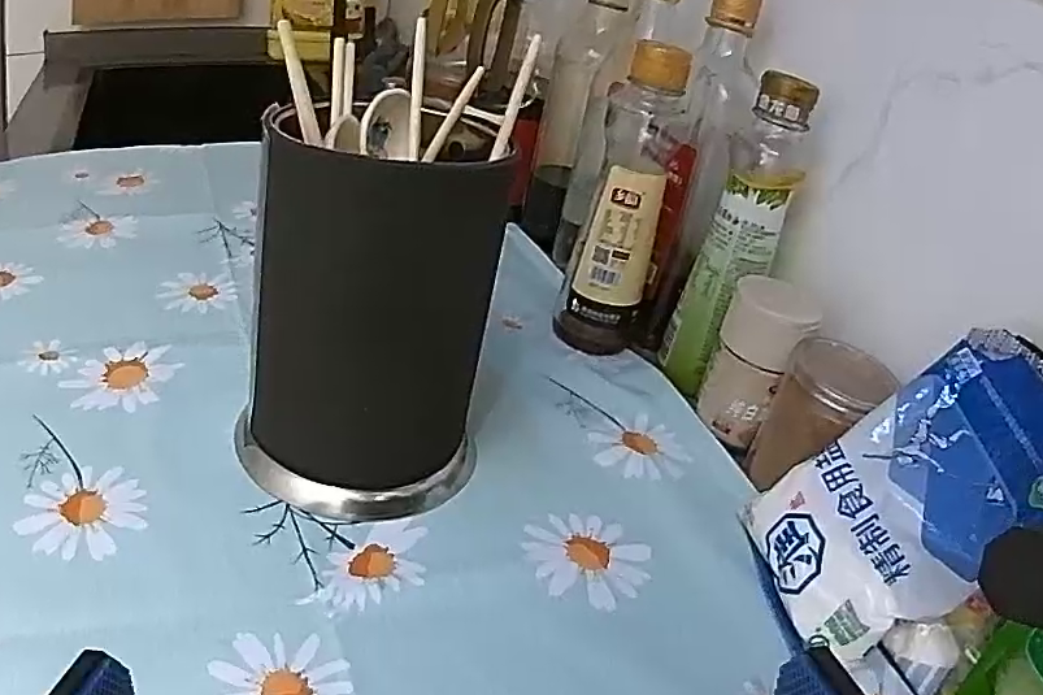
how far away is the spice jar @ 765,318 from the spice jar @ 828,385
approx 2.1 in

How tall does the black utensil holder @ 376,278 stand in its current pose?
It's 6.2 in tall.

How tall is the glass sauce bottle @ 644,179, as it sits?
It's 7.4 in tall.

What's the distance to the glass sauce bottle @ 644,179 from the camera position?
The depth is 17.8 in.

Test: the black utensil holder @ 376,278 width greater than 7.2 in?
no

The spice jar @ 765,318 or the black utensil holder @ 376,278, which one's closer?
It looks like the black utensil holder is nearer.

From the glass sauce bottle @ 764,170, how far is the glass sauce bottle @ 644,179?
I get 2.9 in.

